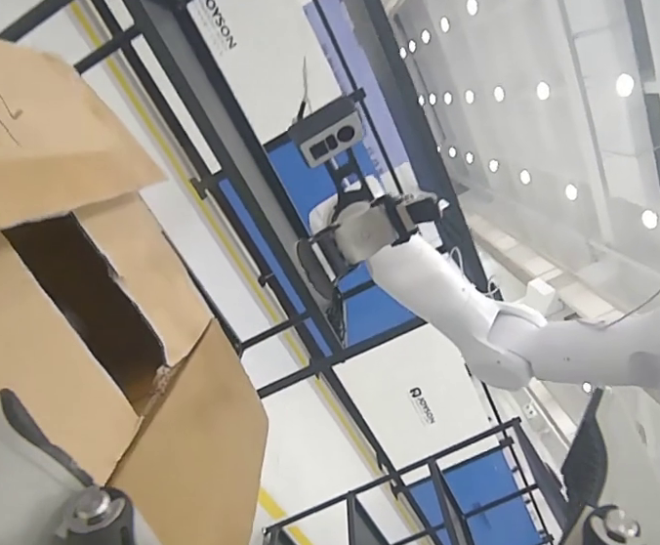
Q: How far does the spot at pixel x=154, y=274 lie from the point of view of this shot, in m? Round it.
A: Close to 0.38 m.
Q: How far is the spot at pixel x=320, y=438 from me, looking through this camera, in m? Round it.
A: The depth is 3.09 m.
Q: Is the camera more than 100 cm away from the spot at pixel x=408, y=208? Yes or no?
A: No.
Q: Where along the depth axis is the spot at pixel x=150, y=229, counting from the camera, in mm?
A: Roughly 414 mm.
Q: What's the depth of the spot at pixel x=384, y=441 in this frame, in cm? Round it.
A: The spot at pixel x=384, y=441 sits about 370 cm away.
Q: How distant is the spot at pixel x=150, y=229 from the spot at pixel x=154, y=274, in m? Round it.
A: ~0.05 m
